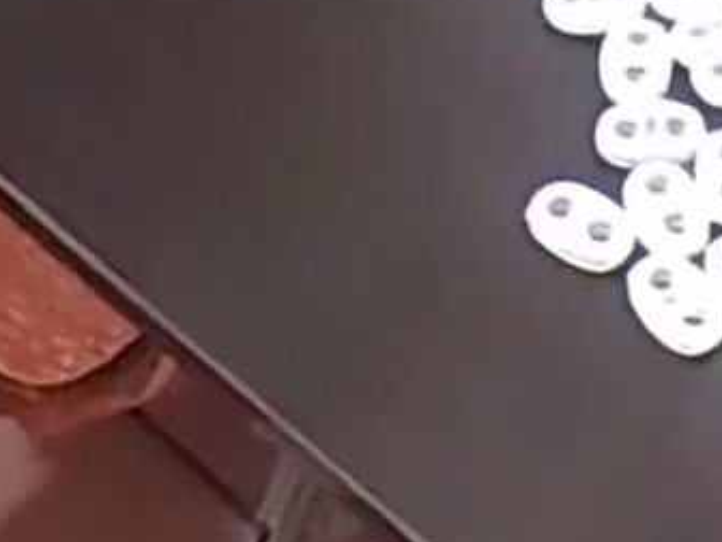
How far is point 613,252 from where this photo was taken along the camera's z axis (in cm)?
32.6

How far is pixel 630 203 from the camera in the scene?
331 mm

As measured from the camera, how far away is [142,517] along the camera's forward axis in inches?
41.36

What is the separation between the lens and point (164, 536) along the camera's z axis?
1.05 m
